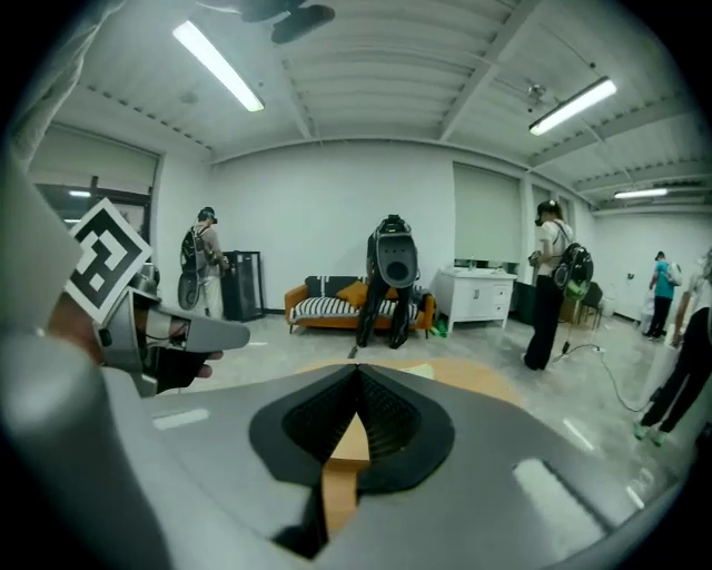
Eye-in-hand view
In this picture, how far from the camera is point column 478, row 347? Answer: Around 5.1 feet.
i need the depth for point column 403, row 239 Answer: Around 4.4 feet.
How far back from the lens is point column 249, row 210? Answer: Around 7.7 feet.
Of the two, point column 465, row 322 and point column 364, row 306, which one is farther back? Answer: Point column 465, row 322.
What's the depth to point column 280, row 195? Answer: Around 7.5 feet.
